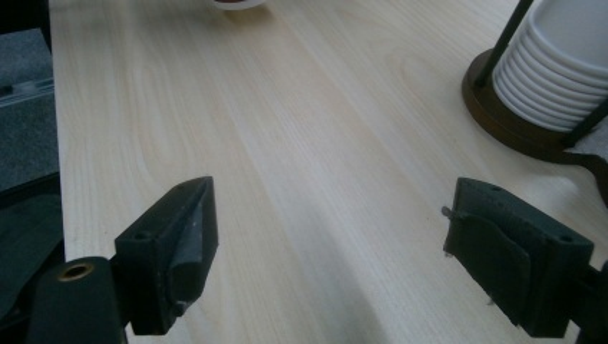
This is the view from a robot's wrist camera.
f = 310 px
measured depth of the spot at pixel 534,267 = 6.7 cm.
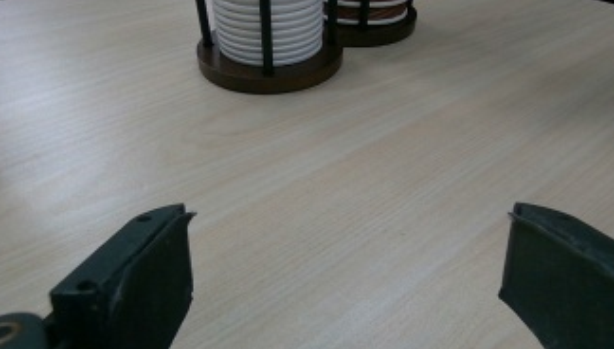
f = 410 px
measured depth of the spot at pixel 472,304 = 15.5 cm.
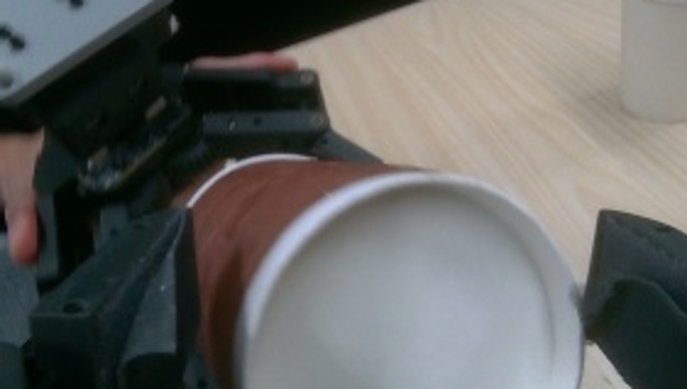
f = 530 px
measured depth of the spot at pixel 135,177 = 19.1 cm.
